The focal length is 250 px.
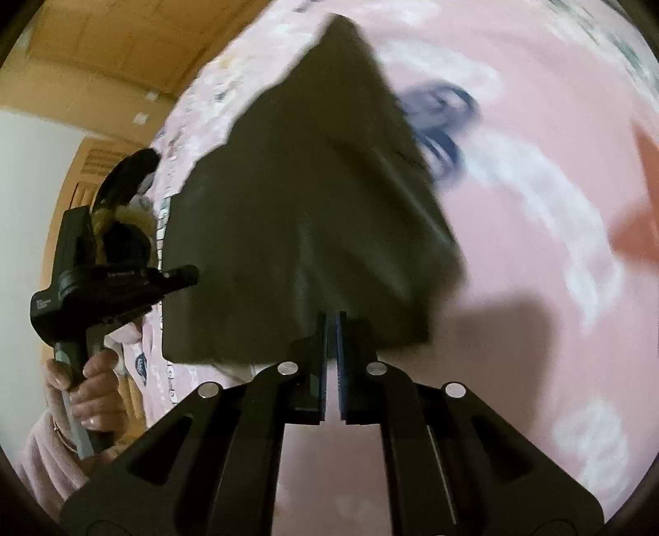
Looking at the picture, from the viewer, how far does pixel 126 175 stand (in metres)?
0.795

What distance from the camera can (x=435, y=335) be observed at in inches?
6.80

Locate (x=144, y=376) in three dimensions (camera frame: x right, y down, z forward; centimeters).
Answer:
(-60.6, 39.1, 59.5)

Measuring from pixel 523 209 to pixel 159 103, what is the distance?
2174 mm

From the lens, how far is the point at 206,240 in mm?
363

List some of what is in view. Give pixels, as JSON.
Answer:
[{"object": "fluffy pink sleeve", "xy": [45, 462]}]

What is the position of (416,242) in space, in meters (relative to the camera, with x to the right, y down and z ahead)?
(0.066, -0.011, 0.189)

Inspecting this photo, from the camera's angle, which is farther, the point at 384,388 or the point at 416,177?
the point at 416,177

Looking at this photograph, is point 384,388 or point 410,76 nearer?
point 384,388

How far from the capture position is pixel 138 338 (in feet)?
2.012

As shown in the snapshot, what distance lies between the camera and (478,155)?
0.174 m

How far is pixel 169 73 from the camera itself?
1.168m

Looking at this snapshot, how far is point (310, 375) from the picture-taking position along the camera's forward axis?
0.083 meters

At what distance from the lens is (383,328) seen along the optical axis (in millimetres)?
194

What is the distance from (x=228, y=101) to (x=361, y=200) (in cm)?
49.0

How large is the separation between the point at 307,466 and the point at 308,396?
9.32 inches

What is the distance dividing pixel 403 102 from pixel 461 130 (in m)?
0.071

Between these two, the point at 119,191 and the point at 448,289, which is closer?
the point at 448,289
